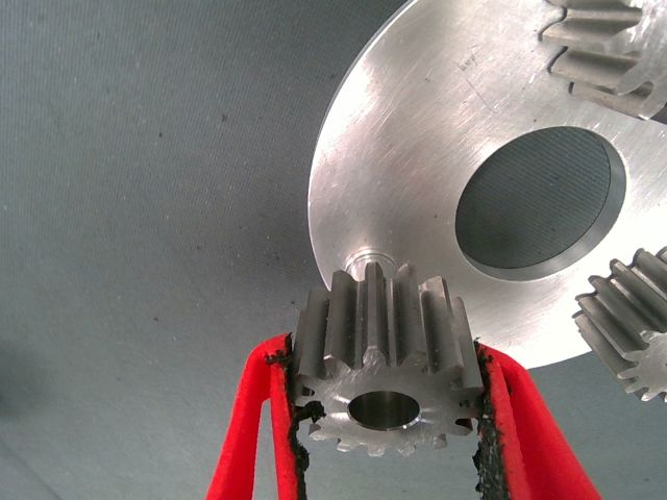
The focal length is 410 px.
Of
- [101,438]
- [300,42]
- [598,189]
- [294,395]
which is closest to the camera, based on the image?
[294,395]

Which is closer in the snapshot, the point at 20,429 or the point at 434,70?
the point at 434,70

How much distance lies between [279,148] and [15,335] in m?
0.129

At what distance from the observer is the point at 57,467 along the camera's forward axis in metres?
0.198

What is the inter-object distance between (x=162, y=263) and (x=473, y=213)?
0.348 feet

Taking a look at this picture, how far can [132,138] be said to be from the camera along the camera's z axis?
0.386ft

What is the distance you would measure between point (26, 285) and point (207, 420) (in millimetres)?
92

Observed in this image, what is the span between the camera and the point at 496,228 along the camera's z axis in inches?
5.32

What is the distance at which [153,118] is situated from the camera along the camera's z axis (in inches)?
4.53

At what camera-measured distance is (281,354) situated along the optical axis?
0.084 m

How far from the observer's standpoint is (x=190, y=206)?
0.424 feet

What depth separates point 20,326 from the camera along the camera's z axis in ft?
0.499

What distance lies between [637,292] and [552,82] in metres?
0.071

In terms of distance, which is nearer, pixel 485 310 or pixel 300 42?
pixel 300 42

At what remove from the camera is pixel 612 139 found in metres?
0.114

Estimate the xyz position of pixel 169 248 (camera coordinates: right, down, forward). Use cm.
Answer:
(-5.8, -0.2, 13.7)

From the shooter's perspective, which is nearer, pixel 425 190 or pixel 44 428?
pixel 425 190

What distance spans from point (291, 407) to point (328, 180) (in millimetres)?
68

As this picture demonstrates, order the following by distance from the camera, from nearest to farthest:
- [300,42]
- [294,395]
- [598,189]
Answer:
[294,395] → [300,42] → [598,189]

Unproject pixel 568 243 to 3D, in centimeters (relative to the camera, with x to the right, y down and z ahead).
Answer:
(7.9, -0.4, 14.0)

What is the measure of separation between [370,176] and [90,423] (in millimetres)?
169

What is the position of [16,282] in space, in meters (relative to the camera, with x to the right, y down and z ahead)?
(-0.114, 0.010, 0.142)

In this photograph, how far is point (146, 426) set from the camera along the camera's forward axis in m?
0.185
